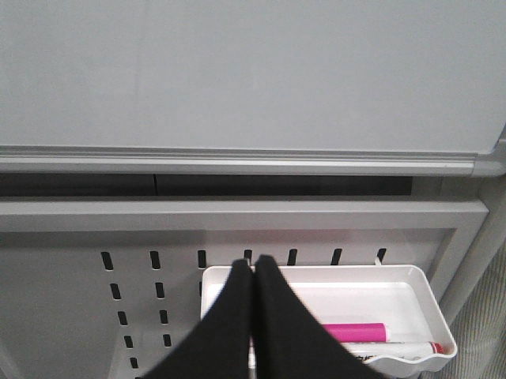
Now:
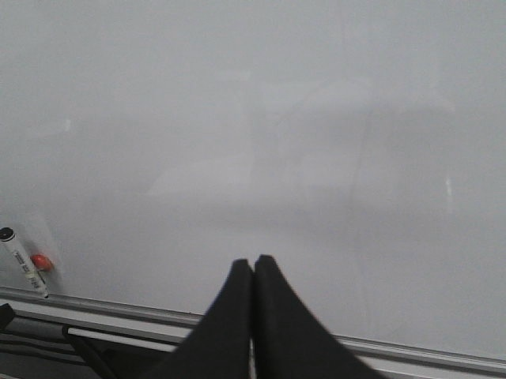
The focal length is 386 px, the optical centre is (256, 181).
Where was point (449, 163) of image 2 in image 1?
out of view
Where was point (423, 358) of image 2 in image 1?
[207, 171]
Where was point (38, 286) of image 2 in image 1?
out of view
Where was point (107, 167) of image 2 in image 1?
out of view
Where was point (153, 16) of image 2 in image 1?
out of view
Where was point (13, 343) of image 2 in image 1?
out of view
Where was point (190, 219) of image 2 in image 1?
out of view
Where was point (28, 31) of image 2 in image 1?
out of view
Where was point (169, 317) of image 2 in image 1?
out of view
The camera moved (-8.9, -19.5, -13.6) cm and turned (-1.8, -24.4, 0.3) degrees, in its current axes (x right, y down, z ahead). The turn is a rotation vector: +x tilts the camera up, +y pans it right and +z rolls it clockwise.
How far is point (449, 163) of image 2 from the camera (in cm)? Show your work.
Same point in image 1: out of view, so can't triangulate
Estimated depth ≈ 25.3 cm
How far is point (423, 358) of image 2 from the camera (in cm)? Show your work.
Same point in image 1: (207, 171)
Lens distortion: small
With the camera's turn undone = (207, 171) rotated by (1.8, 24.4, -0.3) degrees = (375, 158)
Parallax in y = 158 - 358 = -200 px
Pixels from centre = 158 - 181 = -23 px
Depth = (focal length * move down - pixels from centre * move ahead) / parallax = (386 * (-19.5) - (-23) * (-13.6)) / (-200) = (-7527 - 312.8) / (-200) = -7839.8 / (-200) = 39.2 cm
